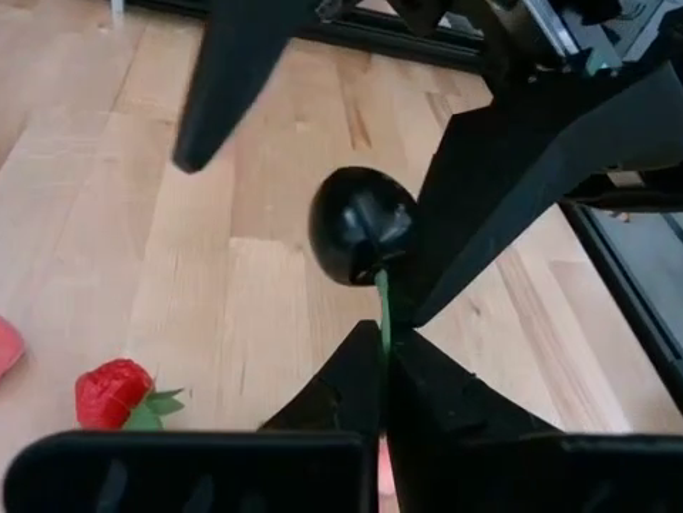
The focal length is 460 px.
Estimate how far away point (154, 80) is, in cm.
38.2
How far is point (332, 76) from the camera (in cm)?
46.0
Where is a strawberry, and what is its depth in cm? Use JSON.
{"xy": [121, 403], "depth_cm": 18.4}
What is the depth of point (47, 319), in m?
0.225
